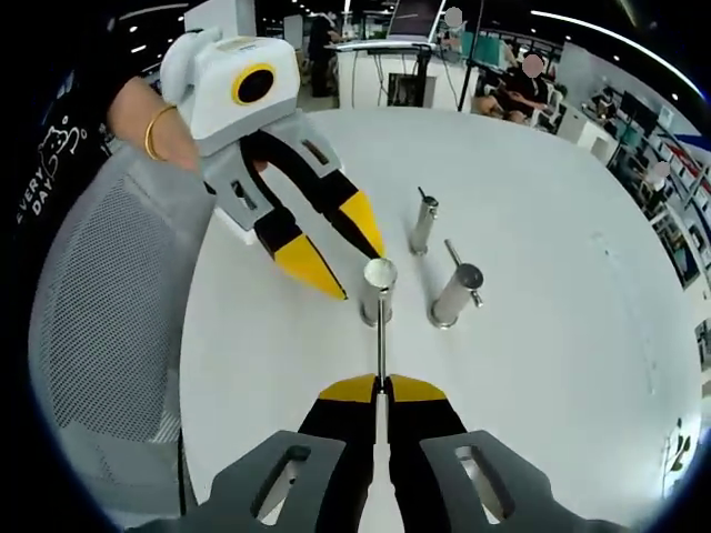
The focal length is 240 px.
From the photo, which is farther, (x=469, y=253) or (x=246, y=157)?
(x=469, y=253)

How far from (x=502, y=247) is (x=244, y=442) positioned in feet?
1.024

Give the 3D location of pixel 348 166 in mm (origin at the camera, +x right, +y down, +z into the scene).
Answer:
(-31, -148, 308)

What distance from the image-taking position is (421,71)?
1.924 ft

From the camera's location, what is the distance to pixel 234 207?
0.117m

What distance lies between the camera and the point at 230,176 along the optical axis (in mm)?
117

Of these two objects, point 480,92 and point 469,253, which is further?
point 480,92

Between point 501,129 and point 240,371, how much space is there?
27.14 inches

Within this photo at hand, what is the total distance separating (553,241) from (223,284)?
15.64 inches

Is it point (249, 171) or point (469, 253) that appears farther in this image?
point (469, 253)

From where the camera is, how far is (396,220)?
0.249 m

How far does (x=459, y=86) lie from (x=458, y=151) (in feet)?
5.982

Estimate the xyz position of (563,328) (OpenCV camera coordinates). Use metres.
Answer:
(0.203, 0.059, 0.181)

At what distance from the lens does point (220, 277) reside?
206 mm

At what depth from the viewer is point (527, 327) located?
184mm

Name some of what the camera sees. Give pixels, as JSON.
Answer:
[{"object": "thin steel cotter pin", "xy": [381, 339]}]

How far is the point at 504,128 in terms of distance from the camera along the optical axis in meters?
0.460

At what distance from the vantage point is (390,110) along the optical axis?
0.450 metres
